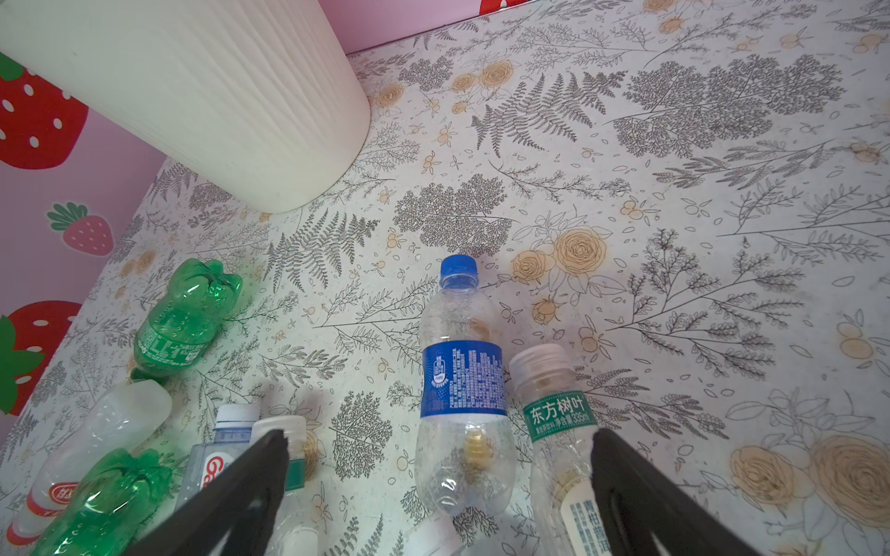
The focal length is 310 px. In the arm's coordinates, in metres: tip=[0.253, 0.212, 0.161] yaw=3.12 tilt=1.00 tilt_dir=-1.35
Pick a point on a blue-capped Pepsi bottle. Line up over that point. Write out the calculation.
Blue-capped Pepsi bottle: at (465, 456)
Going straight down, the gripper lands at: (501, 449)
Error right in the picture ≈ -0.020 m
Error up in the picture ≈ -0.003 m
Picture right, in the arm's axes = (cos(yaw), sin(yaw)) = (cos(3.12), sin(3.12)) = (-1.000, 0.022)
Picture up, in the arm's axes = (-sin(yaw), cos(yaw)) = (-0.022, -1.000)
Move = error right × picture right + error up × picture up = -0.020 × (-1.000, 0.022) + (-0.003) × (-0.022, -1.000) = (0.020, 0.003) m
Goal = tip + move = (0.253, 0.212) + (0.020, 0.003) = (0.273, 0.215) m
Distance to move = √(0.020² + 0.003²) = 0.02022 m
Lined up before moving (within 0.02 m)? 0.02022 ≥ 0.02, so no
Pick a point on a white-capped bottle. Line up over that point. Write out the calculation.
White-capped bottle: at (557, 413)
Going straight down, the gripper lands at: (501, 449)
Error right in the picture ≈ 0.035 m
Error up in the picture ≈ 0.017 m
Picture right, in the arm's axes = (cos(yaw), sin(yaw)) = (cos(3.12), sin(3.12)) = (-1.000, 0.022)
Picture up, in the arm's axes = (-sin(yaw), cos(yaw)) = (-0.022, -1.000)
Move = error right × picture right + error up × picture up = 0.035 × (-1.000, 0.022) + 0.017 × (-0.022, -1.000) = (-0.035, -0.016) m
Goal = tip + move = (0.253, 0.212) + (-0.035, -0.016) = (0.218, 0.196) m
Distance to move = √((-0.035)² + (-0.016)²) = 0.038 m
Lined up before moving (within 0.02 m)? 0.038 ≥ 0.02, so no
